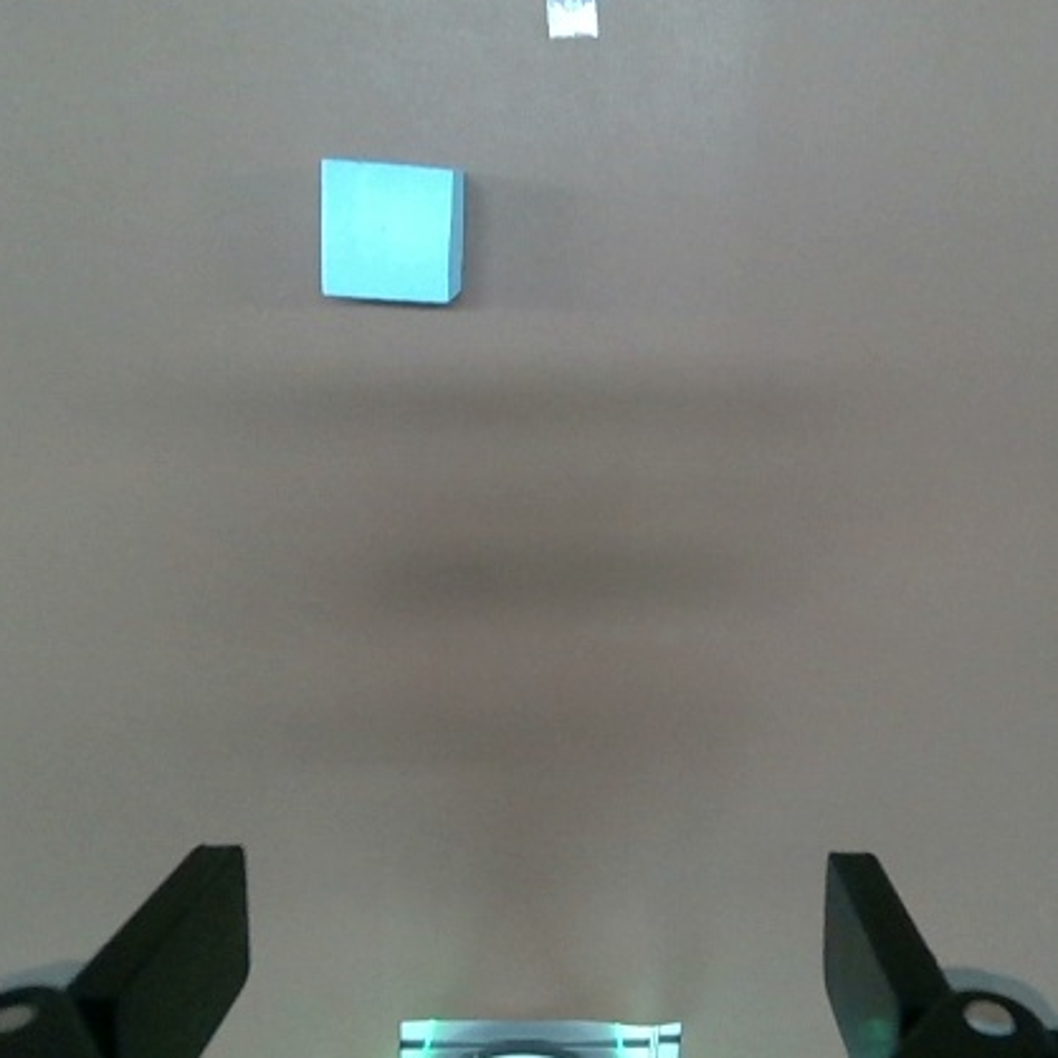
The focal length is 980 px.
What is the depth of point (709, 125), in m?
0.503
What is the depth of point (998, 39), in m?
0.495
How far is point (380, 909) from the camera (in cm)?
65.5
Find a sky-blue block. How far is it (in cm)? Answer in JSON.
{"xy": [388, 216], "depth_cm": 45.5}
